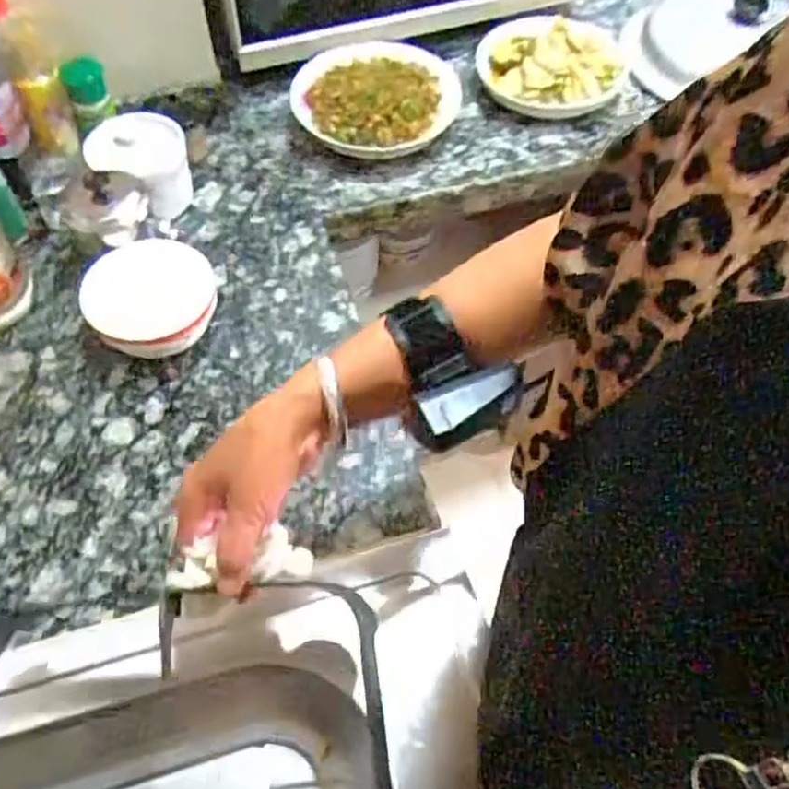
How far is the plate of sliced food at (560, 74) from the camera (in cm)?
89.5
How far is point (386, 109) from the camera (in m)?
0.84
